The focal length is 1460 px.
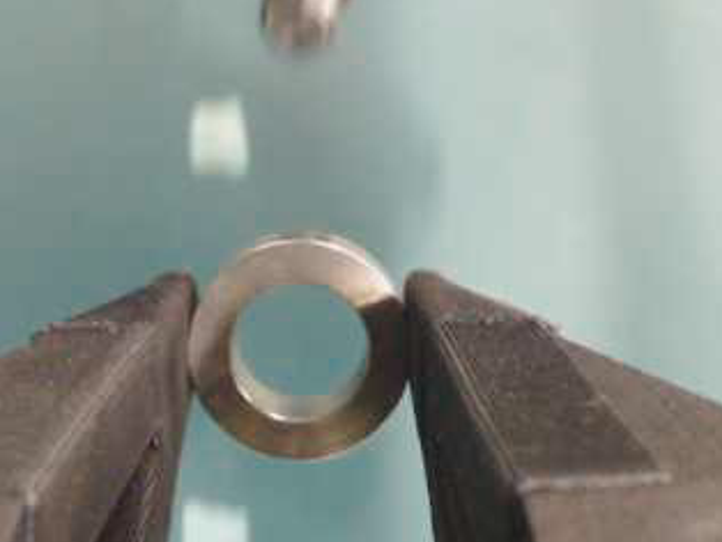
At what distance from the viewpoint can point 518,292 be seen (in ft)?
1.01

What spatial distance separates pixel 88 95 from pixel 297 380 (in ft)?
0.26

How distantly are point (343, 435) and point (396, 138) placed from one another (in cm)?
16.4

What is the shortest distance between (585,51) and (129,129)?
0.344ft

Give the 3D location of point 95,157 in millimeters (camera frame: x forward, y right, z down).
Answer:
(310, -57, -24)

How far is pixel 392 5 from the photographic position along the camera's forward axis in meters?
0.34

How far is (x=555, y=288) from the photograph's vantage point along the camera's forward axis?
30.9cm

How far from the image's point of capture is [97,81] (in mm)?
318

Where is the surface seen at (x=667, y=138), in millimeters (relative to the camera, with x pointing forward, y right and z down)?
(324, 68, -29)

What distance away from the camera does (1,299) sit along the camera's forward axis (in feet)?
0.97

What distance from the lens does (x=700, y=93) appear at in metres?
0.33

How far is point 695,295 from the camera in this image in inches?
12.28

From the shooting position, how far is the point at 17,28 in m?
0.32

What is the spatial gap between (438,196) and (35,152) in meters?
0.09

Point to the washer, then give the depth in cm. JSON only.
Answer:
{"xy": [300, 347], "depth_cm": 29.5}
